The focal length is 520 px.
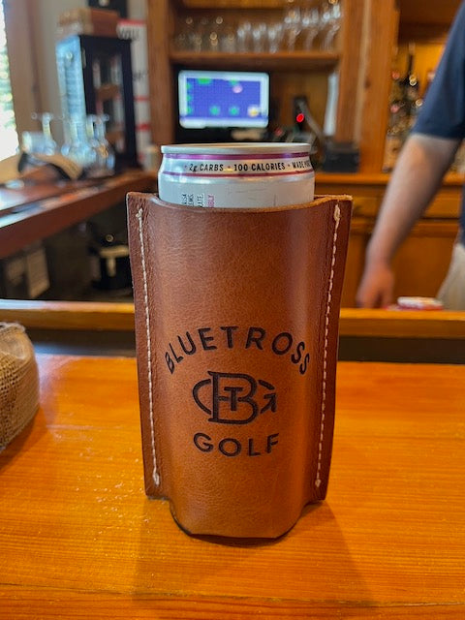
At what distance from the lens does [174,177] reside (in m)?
0.32

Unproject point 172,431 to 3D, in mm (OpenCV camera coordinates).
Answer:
(-43, 87, 375)

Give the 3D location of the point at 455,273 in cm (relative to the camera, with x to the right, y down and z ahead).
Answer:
(54, -9, 127)

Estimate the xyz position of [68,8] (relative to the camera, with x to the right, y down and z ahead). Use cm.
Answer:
(-78, -144, 249)

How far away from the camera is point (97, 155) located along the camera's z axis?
1.83 meters

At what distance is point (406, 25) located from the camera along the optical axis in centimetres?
248

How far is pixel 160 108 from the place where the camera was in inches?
94.6

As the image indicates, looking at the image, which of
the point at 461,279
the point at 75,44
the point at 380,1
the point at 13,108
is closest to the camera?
the point at 461,279

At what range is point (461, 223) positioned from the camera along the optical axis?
1.28 metres

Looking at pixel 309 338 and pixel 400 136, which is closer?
pixel 309 338

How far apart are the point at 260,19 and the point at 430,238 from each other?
1.31 meters

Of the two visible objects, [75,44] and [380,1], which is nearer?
[75,44]

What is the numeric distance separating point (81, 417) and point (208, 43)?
2.31 m

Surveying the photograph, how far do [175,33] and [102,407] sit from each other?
7.73 feet

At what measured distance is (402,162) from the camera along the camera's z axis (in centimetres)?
129

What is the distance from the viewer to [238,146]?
0.31 meters

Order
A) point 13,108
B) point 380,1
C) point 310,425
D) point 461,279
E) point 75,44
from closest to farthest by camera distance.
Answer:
point 310,425 < point 461,279 < point 75,44 < point 380,1 < point 13,108

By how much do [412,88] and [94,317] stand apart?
7.85 feet

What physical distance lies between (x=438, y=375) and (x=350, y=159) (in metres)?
1.81

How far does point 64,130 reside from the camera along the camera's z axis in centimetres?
254

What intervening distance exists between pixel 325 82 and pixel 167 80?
81cm

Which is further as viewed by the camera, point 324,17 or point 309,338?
point 324,17

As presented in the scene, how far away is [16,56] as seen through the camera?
2.49 m
